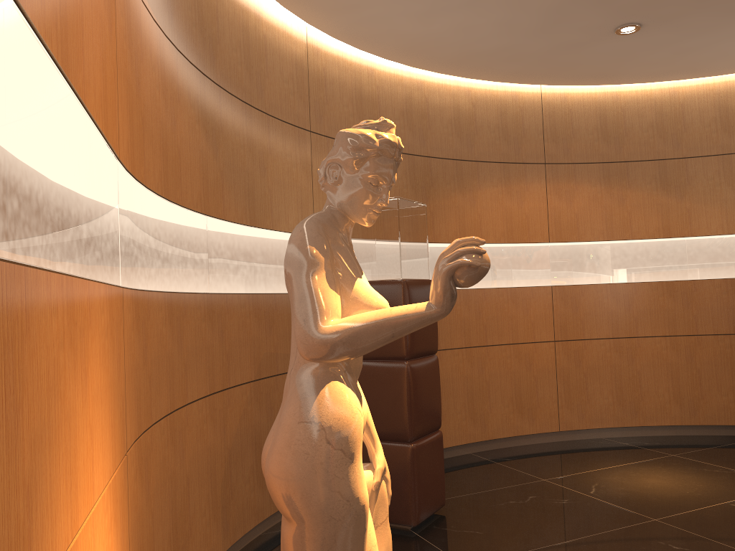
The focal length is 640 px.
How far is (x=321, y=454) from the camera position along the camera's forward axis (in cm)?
135

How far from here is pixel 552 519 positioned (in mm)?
3884

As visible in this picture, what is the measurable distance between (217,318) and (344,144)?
201cm

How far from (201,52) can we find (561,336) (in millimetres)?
4113

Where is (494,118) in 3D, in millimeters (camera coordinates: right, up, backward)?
(1170, 1447, -5848)

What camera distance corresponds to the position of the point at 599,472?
4845 millimetres

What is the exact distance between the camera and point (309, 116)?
452 cm

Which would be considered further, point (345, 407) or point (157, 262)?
point (157, 262)

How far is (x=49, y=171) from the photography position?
3.78 feet

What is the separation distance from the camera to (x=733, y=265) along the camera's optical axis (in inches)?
231

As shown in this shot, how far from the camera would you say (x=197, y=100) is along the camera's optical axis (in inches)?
127

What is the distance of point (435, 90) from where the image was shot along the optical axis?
18.3ft

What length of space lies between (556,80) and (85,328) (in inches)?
210

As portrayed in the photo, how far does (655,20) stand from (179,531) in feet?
14.8

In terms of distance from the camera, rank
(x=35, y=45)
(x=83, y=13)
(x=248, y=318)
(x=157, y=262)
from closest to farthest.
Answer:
(x=35, y=45) < (x=83, y=13) < (x=157, y=262) < (x=248, y=318)

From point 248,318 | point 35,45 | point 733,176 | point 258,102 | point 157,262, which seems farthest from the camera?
point 733,176

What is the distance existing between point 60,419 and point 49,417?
8 centimetres

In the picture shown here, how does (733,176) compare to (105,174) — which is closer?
(105,174)

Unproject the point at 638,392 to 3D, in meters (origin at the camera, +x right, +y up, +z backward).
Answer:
(2.53, -1.10, -5.95)

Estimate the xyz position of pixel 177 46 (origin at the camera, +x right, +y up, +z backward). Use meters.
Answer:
(-0.90, 1.08, -3.01)

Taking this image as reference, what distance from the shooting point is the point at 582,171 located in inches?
237

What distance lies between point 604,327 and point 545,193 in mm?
1376

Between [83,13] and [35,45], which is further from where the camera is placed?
[83,13]
